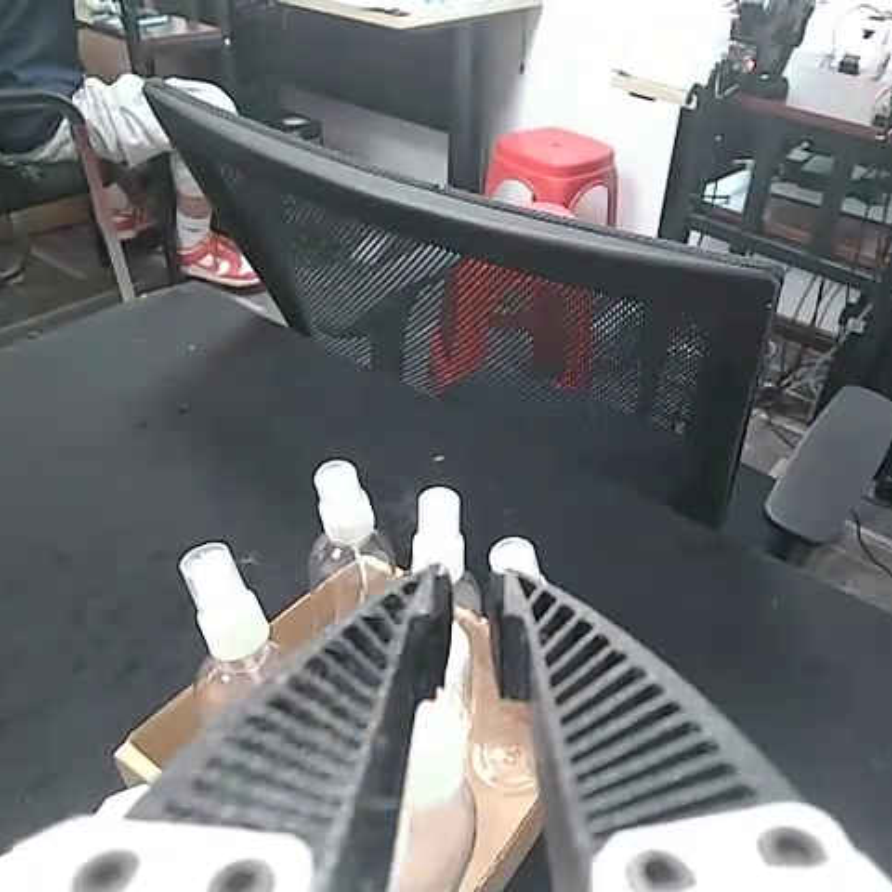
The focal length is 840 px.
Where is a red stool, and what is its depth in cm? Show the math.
Pixel: (552, 177)
Opposite edges: (493, 154), (616, 183)
Apparent span = √((616 − 493)² + (183 − 154)²) = 126 px
Actual span ≈ 28.4 cm
Distance = focal length × actual span ÷ apparent span = 840 × 28.4 ÷ 126 = 189.3 cm
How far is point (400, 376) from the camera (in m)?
0.62
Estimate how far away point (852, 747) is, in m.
0.41
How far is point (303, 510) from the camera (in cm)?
52.5
